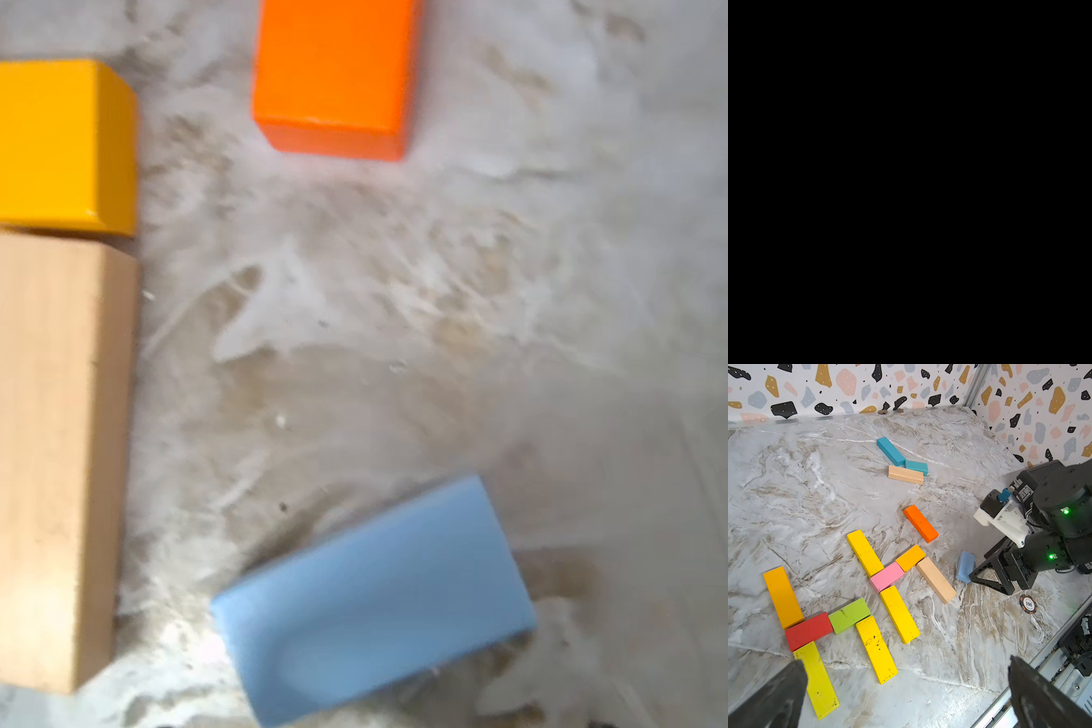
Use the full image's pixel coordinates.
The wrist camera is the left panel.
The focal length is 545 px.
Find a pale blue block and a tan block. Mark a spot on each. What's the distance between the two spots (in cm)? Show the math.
Pale blue block: at (372, 590), depth ~ 10.7 cm
Tan block: at (43, 460), depth ~ 11.4 cm
Offset across the image ~ 7.3 cm
Depth offset = 11.4 - 10.7 = 0.7 cm
Distance = sqrt(offset across the image**2 + depth offset**2) = sqrt(7.3**2 + 0.7**2) = 7.3 cm
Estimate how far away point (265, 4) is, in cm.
10.2
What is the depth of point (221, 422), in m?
0.123
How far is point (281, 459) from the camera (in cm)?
12.2
